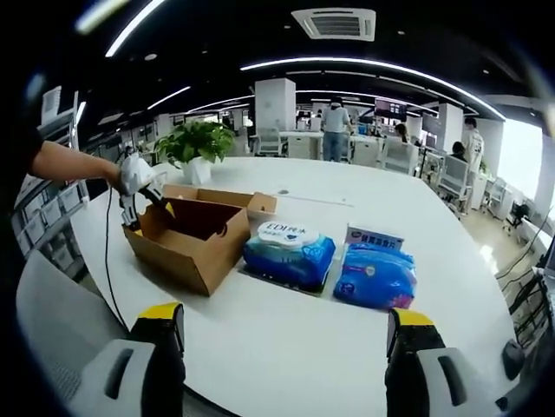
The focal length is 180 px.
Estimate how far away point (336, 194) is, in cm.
62.4
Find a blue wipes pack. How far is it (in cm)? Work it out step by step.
Location: (291, 255)
Edge pixels: (249, 240), (328, 267)
Size in pixels = √((328 − 249)² + (267 − 240)²) = 83 px
Physical size ≈ 14.0 cm
Depth = focal length × physical size ÷ size in pixels = 180 × 14.0 ÷ 83 = 30.4 cm
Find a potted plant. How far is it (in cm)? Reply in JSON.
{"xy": [193, 145], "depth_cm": 65.8}
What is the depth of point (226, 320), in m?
0.23
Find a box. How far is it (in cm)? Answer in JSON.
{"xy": [203, 258], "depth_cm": 24.4}
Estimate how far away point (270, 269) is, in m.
0.30
